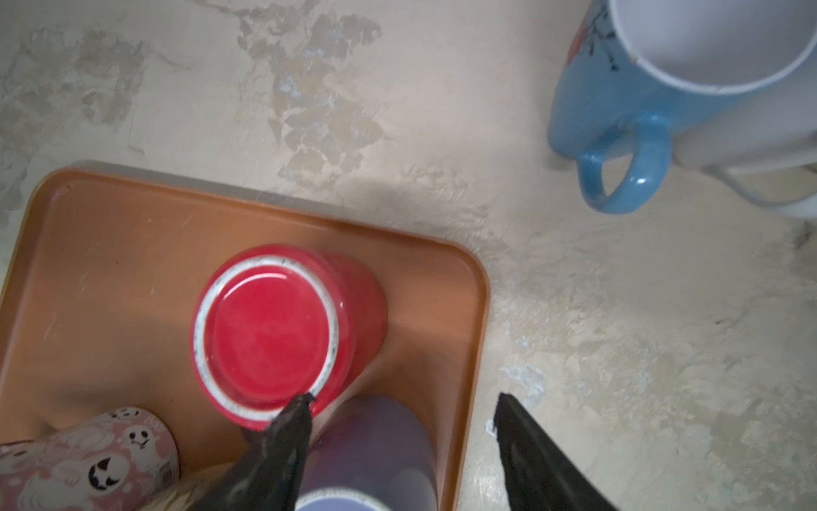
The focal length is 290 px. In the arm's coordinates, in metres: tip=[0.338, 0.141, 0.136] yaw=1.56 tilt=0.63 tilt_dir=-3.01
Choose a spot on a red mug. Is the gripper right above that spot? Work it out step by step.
Red mug: pixel (290, 322)
Spot straight below the gripper: (416, 352)
Error right in the picture ≈ -0.054 m
Error up in the picture ≈ 0.025 m
Picture right, in the arm's axes = (cos(yaw), sin(yaw)) = (cos(1.56), sin(1.56)) = (0.011, 1.000)
Picture up, in the arm's axes = (-sin(yaw), cos(yaw)) = (-1.000, 0.011)
Move = error right · picture right + error up · picture up = -0.054 · (0.011, 1.000) + 0.025 · (-1.000, 0.011) = (-0.026, -0.054) m
Goal = tip + move = (0.338, 0.141) + (-0.026, -0.054) = (0.312, 0.087) m
Length of the move = √((-0.026)² + (-0.054)²) = 0.060 m
Lined up (within 0.02 m)? 0.060 ≥ 0.02, so no
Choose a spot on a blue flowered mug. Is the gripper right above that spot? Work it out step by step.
Blue flowered mug: pixel (625, 78)
Spot straight below the gripper: (416, 352)
Error right in the picture ≈ 0.097 m
Error up in the picture ≈ 0.123 m
Picture right, in the arm's axes = (cos(yaw), sin(yaw)) = (cos(1.56), sin(1.56)) = (0.011, 1.000)
Picture up, in the arm's axes = (-sin(yaw), cos(yaw)) = (-1.000, 0.011)
Move = error right · picture right + error up · picture up = 0.097 · (0.011, 1.000) + 0.123 · (-1.000, 0.011) = (-0.122, 0.098) m
Goal = tip + move = (0.338, 0.141) + (-0.122, 0.098) = (0.216, 0.239) m
Length of the move = √((-0.122)² + 0.098²) = 0.156 m
Lined up (within 0.02 m)? 0.156 ≥ 0.02, so no
